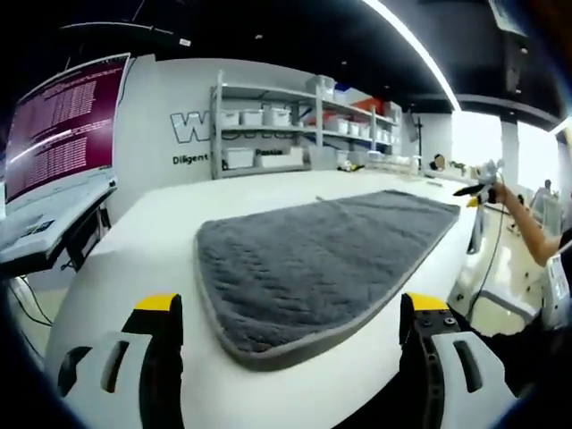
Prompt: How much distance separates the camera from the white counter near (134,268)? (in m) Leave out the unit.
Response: 0.21

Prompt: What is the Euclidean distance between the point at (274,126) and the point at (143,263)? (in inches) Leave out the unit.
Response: 95

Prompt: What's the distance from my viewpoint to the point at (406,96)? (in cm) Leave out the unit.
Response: 377

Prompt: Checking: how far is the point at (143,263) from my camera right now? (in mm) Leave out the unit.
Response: 227

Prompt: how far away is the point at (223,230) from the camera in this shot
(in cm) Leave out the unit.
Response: 35

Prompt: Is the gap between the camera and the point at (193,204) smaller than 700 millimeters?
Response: yes

